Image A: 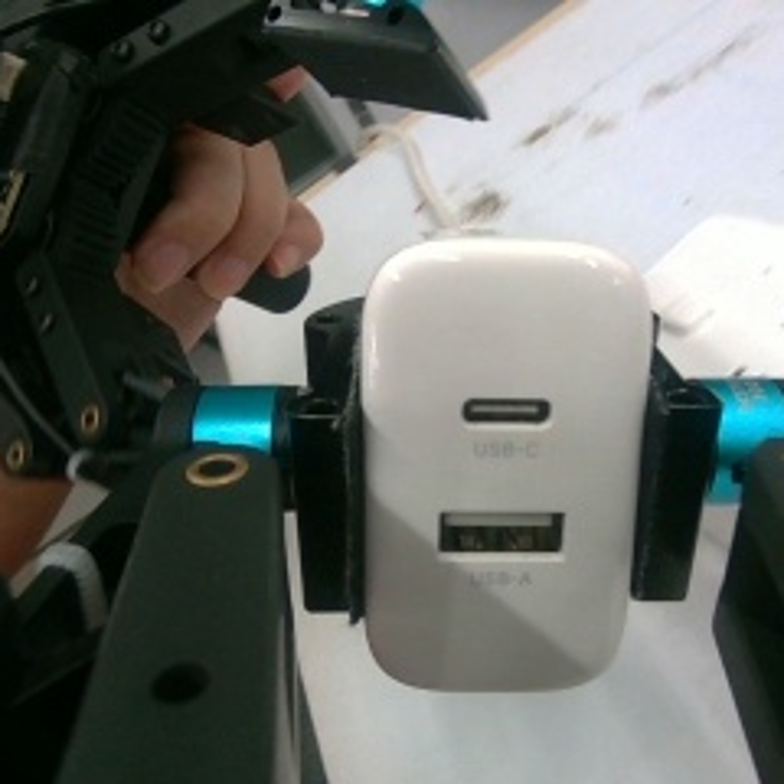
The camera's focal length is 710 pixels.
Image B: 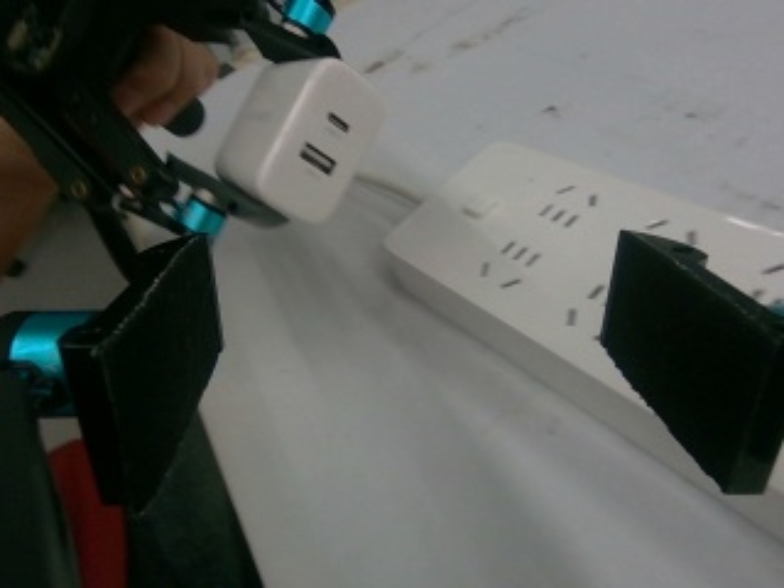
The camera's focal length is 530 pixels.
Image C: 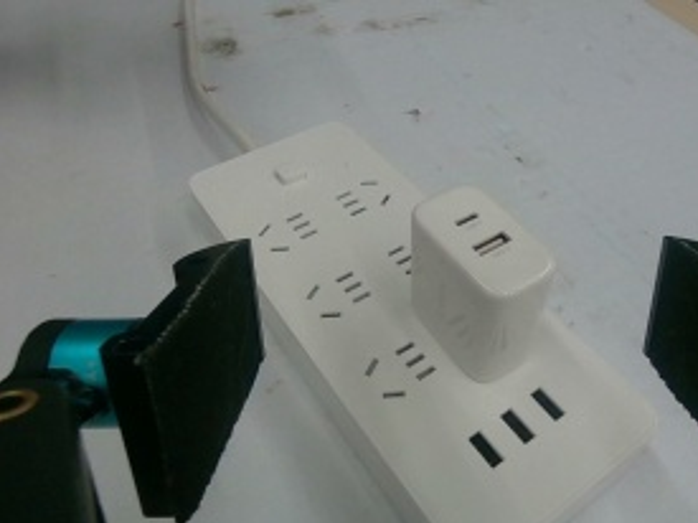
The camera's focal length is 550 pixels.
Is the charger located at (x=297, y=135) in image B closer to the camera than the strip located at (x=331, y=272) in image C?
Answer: Yes
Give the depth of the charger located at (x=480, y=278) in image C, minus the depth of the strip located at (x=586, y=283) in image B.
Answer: -4.2 centimetres
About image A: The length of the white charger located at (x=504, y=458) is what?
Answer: 5.9 centimetres
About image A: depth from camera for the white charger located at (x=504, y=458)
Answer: 8.8 centimetres
